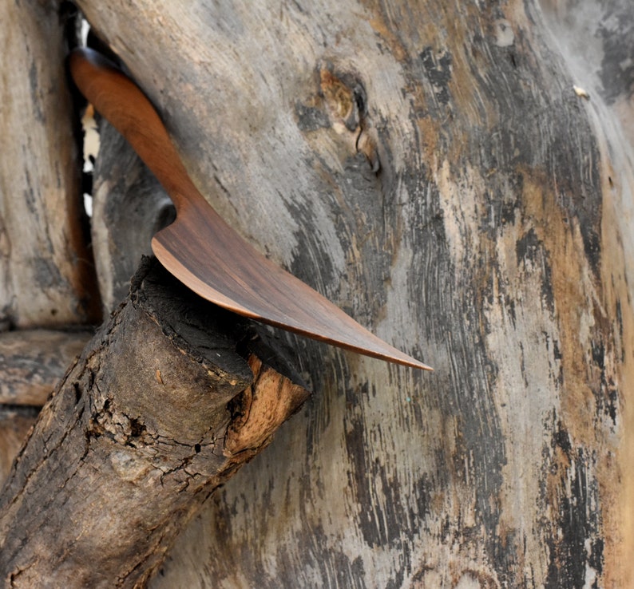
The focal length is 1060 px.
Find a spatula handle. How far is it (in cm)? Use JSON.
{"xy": [132, 120], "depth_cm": 68.9}
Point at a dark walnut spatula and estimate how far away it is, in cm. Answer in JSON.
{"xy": [210, 234], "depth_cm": 59.4}
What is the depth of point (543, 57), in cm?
65.2
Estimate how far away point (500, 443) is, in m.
0.61
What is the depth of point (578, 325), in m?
0.61
